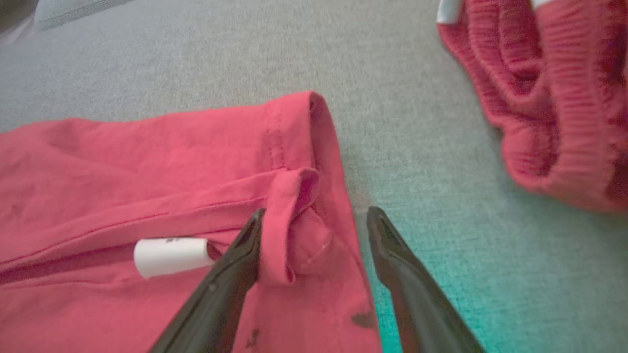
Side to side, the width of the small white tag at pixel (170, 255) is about 1.4 cm.
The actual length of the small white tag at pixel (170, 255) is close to 2.8 cm.
